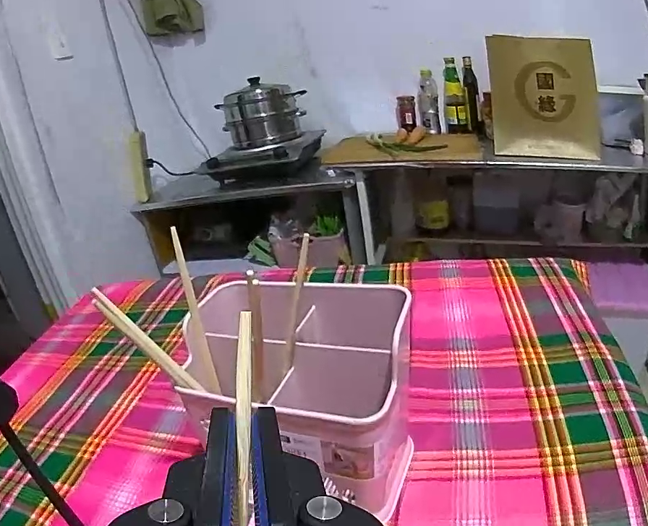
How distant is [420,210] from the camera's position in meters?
1.48

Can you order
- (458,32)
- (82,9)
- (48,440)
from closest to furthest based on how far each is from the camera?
(48,440)
(82,9)
(458,32)

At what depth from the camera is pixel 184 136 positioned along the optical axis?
63.45 inches

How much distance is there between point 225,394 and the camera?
310 mm

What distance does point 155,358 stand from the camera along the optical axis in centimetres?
26.6

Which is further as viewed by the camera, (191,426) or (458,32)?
(458,32)

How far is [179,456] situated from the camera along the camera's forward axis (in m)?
0.35

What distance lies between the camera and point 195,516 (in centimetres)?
7.2

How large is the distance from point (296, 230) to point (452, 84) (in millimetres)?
723

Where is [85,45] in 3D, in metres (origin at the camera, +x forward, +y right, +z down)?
(1.131, -0.699, -0.709)

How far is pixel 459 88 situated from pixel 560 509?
1.36 m

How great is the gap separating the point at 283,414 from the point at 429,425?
6.48 inches

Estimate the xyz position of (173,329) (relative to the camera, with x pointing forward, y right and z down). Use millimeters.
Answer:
(557, -196, 86)

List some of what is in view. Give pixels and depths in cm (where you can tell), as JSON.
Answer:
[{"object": "pink divided utensil holder", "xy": [343, 397], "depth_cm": 27.9}, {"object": "wooden chopstick", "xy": [243, 375]}]

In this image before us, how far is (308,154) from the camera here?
53.35 inches

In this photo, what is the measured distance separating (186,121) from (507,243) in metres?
1.25

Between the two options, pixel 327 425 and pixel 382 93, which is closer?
pixel 327 425

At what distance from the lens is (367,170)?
1.22 metres
